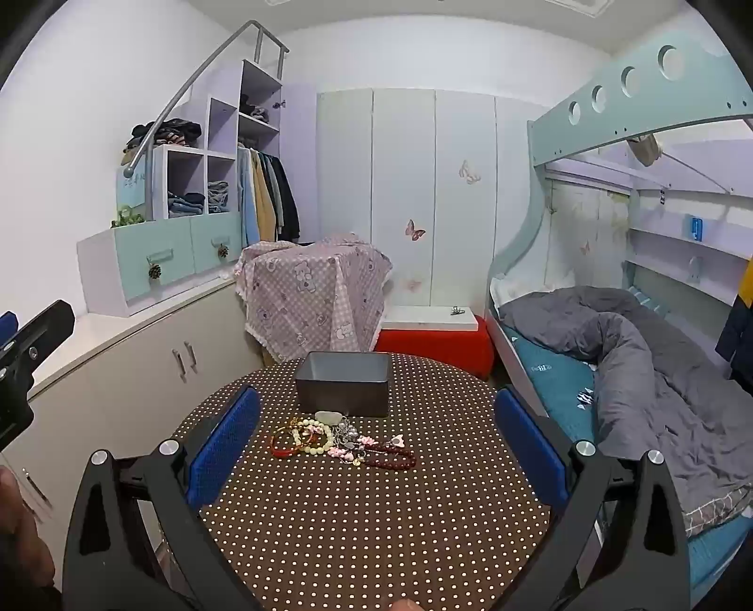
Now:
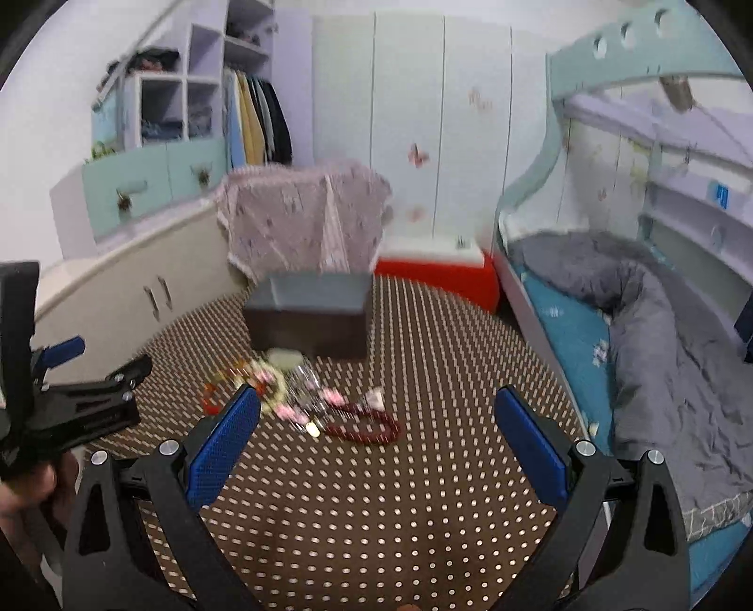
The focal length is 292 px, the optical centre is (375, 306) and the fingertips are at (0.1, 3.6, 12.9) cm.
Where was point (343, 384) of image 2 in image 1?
[373, 433]
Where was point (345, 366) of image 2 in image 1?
[374, 422]
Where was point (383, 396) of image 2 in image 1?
[403, 439]
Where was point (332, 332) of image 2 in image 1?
[363, 397]
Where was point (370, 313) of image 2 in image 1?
[390, 383]
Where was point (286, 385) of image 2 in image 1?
[333, 434]
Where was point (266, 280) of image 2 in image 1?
[306, 358]
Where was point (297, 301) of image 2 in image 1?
[331, 374]
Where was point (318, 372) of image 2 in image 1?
[355, 426]
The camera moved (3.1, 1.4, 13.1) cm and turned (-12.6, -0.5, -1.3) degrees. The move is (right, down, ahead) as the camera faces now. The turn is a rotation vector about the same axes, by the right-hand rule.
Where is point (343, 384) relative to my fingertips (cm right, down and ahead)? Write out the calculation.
Same point in image 1: (373, 433)
Lens distortion: small
Corrected for the turn = (373, 433) rotated by (12.6, 0.5, 1.3) degrees = (374, 362)
Shift in x = 374 - 343 = 31 px
Pixels from centre = 374 - 375 = -1 px
Depth = (focal length * move right - pixels from centre * move ahead) / shift = (292 * 3.1 - (-1) * 13.1) / 31 = (905.2 - (-13.1)) / 31 = 918.3 / 31 = 29.6 cm
Right of the camera ≈ -3.4 cm
Down from the camera ≈ 8.2 cm
Offset = (right, down, depth) - fingertips = (-3.4, 8.2, 29.6) - (0.1, 3.6, 12.9) = (-3.5, 4.6, 16.7) cm
Is that point where the fingertips would close? no
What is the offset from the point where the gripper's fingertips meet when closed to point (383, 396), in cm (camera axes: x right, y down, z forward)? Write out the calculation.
Same point in image 1: (403, 439)
Lens distortion: too large to triangulate
Estimated depth ≈ 27.8 cm
Right of the camera ≈ 0.7 cm
Down from the camera ≈ 8.9 cm
Offset = (right, down, depth) - fingertips = (0.7, 8.9, 27.8) - (0.1, 3.6, 12.9) = (0.6, 5.3, 14.9) cm
Is that point where the fingertips would close? no
